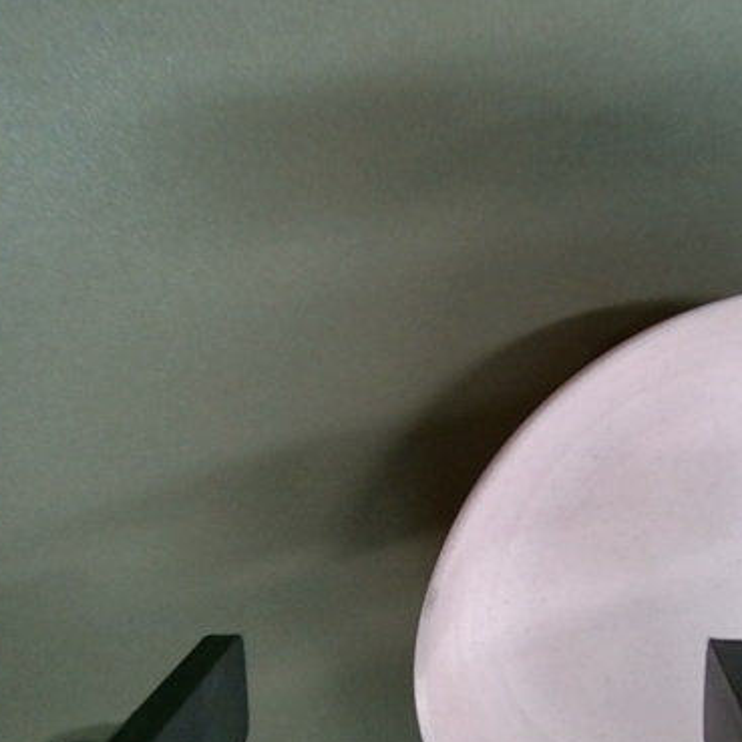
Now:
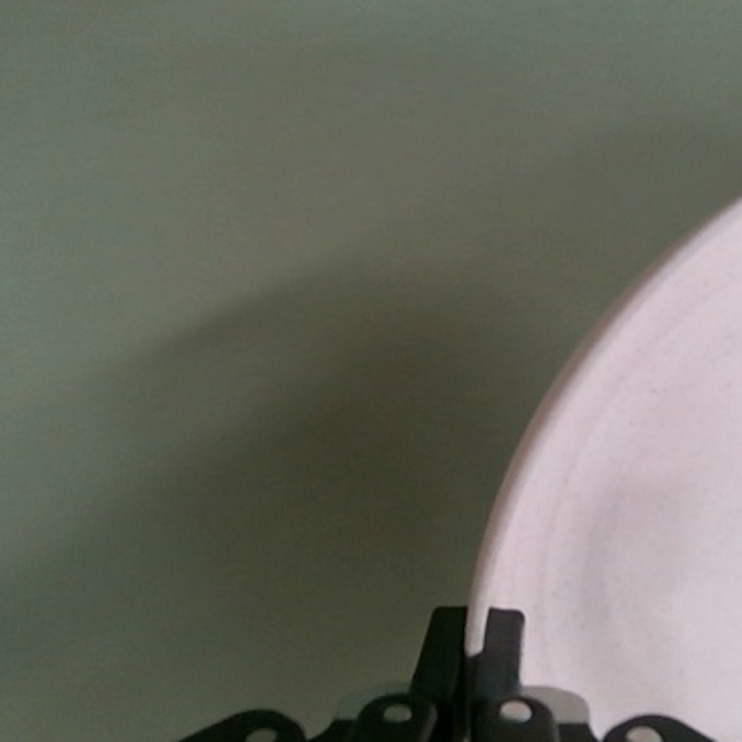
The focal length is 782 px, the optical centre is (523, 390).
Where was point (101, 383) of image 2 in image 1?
out of view
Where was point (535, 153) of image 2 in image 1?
out of view
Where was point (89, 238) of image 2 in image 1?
out of view
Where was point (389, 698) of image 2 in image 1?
on the gripper
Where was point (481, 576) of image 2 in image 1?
moved
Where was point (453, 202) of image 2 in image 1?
out of view
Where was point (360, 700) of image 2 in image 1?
on the gripper
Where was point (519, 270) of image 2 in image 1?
out of view
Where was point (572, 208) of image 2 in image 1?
out of view
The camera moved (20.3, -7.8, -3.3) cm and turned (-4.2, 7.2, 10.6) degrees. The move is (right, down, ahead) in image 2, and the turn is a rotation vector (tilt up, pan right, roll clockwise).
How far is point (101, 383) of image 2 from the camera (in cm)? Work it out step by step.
In image 1: out of view, so can't triangulate
Depth by eye ~ 26.5 cm
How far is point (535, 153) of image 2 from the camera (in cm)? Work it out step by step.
In image 1: out of view, so can't triangulate
Depth by eye ~ 30.7 cm
